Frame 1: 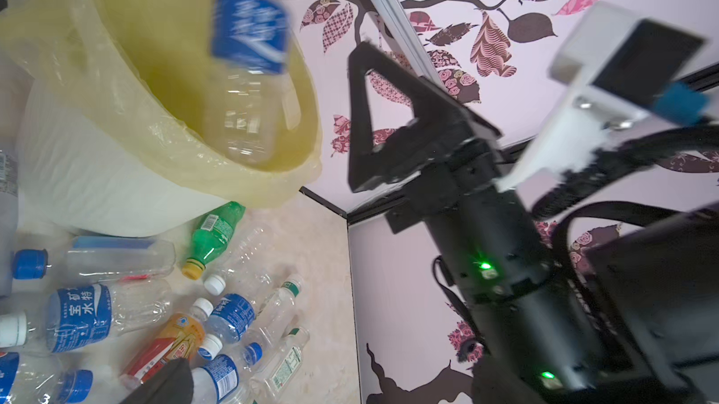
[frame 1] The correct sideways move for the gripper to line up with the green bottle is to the left.
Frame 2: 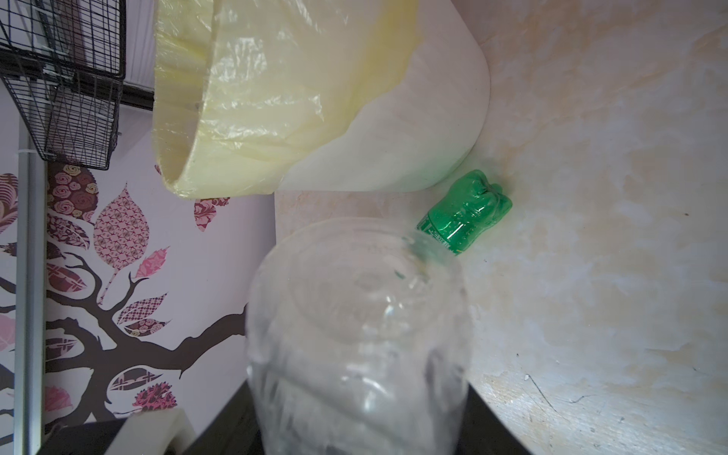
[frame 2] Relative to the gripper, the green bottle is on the right.
